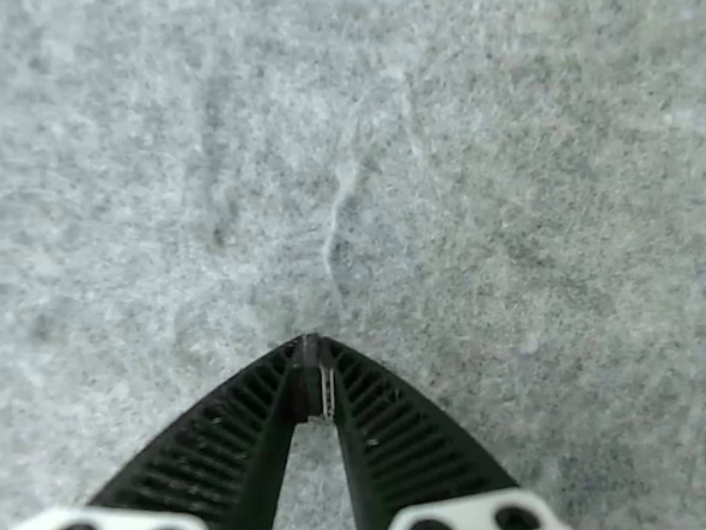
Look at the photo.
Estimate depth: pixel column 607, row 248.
The camera is 13.1 centimeters from pixel column 607, row 248.
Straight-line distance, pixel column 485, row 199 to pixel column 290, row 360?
My estimate is 5.9 centimeters.
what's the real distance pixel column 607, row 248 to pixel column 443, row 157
I get 4.5 centimeters.
